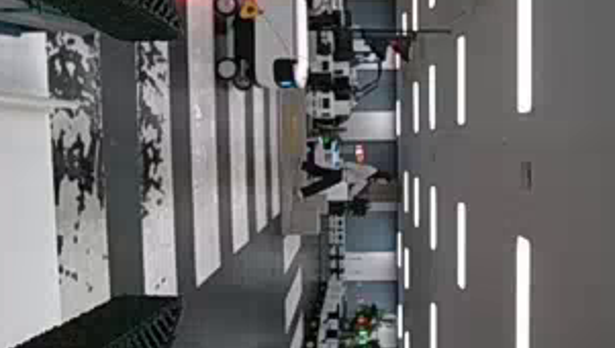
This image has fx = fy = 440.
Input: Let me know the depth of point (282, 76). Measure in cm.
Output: approximately 367.7 centimeters
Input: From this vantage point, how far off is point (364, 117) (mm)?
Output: approximately 12882 millimeters
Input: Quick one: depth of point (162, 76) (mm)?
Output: approximately 2678 millimeters
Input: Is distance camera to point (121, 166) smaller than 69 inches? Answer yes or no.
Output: no
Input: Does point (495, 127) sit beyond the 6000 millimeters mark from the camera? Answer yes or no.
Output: no
